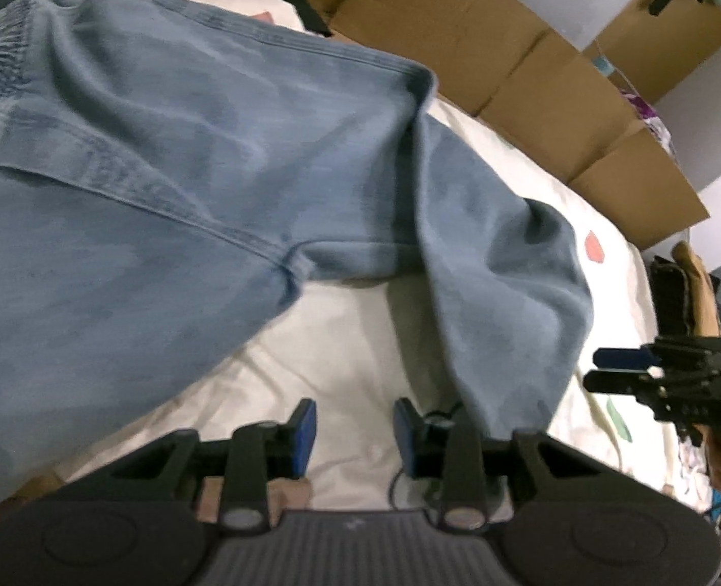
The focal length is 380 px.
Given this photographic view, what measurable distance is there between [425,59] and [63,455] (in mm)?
652

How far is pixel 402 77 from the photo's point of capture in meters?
0.35

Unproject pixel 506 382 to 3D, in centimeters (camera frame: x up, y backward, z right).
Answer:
(-6.2, -24.5, 10.2)

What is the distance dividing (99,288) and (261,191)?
0.12 meters

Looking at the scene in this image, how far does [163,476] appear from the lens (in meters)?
0.06

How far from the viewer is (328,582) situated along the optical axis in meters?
0.04

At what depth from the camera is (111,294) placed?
156mm

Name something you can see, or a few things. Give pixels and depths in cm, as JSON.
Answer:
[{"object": "white printed bedsheet", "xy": [348, 326], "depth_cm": 25.3}]

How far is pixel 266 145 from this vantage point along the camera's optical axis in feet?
0.88

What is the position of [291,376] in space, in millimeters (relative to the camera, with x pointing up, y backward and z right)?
(-50, -220, -41)

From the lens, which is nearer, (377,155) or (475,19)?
(377,155)

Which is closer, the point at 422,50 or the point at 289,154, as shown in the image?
the point at 289,154

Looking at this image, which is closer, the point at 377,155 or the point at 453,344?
the point at 453,344

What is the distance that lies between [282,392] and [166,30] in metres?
0.29

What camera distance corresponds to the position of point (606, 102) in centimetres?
45.7

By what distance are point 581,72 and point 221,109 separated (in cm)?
53.4

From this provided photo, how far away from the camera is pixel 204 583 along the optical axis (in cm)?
3.8

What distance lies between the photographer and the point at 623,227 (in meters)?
0.58
